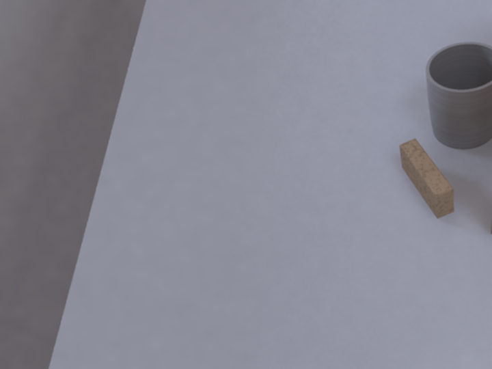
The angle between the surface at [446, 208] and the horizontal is 90°.
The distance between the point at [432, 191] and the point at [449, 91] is 67 mm.
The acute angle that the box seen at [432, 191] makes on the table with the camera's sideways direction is 73°.
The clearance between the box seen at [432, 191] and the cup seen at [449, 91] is 22 mm.
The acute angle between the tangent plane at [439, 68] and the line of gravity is 1°.
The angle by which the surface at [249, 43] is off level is 0°.
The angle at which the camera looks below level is 48°.
